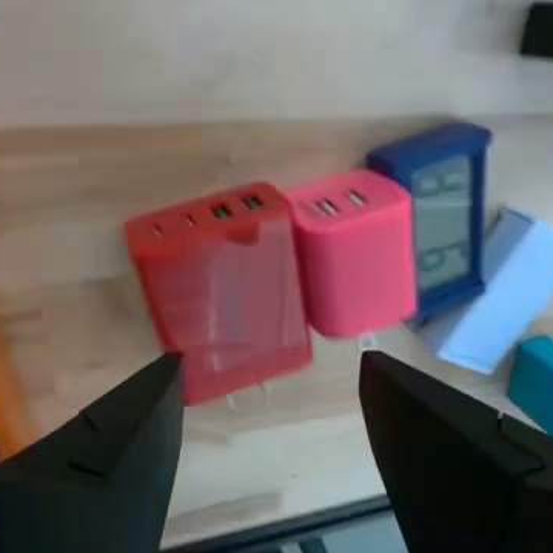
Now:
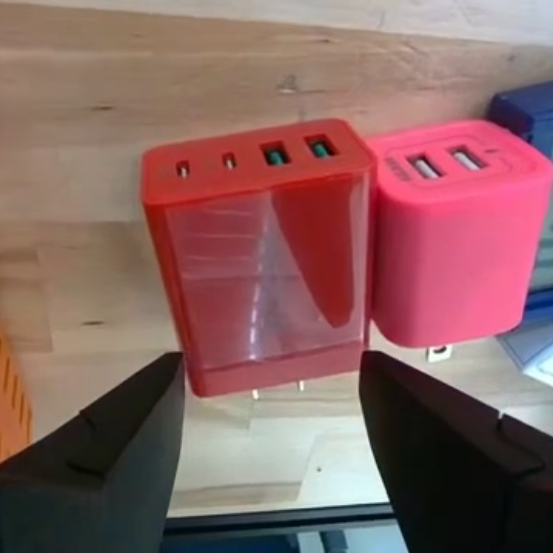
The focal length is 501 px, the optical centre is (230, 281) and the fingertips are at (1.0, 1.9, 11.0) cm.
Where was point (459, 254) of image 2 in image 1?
[361, 264]
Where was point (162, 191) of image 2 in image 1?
[144, 246]
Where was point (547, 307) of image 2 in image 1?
[441, 301]
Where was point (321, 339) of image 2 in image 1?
[275, 345]
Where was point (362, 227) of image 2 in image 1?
[291, 255]
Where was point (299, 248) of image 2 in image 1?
[247, 276]
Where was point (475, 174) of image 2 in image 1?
[362, 208]
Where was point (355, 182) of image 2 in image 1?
[280, 223]
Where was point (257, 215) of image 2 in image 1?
[215, 256]
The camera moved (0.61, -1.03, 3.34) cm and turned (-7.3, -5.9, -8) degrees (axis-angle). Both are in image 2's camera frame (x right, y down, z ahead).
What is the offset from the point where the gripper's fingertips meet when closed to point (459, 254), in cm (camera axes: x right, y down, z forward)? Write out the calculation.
Same point in image 1: (361, 264)
Lens distortion: small
With the camera's turn undone = (361, 264) rotated by (7.3, 5.9, 8) degrees = (425, 221)
Parallax in x = 425 − 459 = -34 px
Pixels from centre = 425 − 230 = 195 px
Depth = (focal length × move right − pixels from centre × move ahead) ÷ parallax = (501 × 0.61 − 195 × 3.34) ÷ (-34) = (305.61 − 651.3) ÷ (-34) = -345.69 ÷ (-34) = 10.2 cm
Right of the camera = (x − centre x) × depth ÷ focal length = (459 − 230) × 10.2 ÷ 501 = 4.7 cm
Down from the camera = (y − centre y) × depth ÷ focal length = (254 − 281) × 10.2 ÷ 501 = -0.5 cm
From the fingertips = (right, down, depth) − fingertips = (4.7, -0.5, 10.2) − (1.0, 1.9, 11.0) = (3.7, -2.4, -0.8) cm
Between the fingers? no
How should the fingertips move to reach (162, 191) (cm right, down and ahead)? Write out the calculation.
Same point in image 1: (144, 246)
Lens distortion: small
With the camera's turn undone = (144, 246) rotated by (7.3, 5.9, 8) degrees = (205, 174)
Parallax in x = 205 − 162 = 43 px
Pixels from centre = 205 − 230 = -25 px
Depth = (focal length × move right − pixels from centre × move ahead) ÷ parallax = (501 × 0.61 − (-25) × 3.34) ÷ 43 = (305.61 − (-83.5)) ÷ 43 = 389.11 ÷ 43 = 9.0 cm
Right of the camera = (x − centre x) × depth ÷ focal length = (162 − 230) × 9.0 ÷ 501 = -1.2 cm
Down from the camera = (y − centre y) × depth ÷ focal length = (191 − 281) × 9.0 ÷ 501 = -1.6 cm
From the fingertips = (right, down, depth) − fingertips = (-1.2, -1.6, 9.0) − (1.0, 1.9, 11.0) = (-2.2, -3.5, -2.0) cm
Between the fingers? no
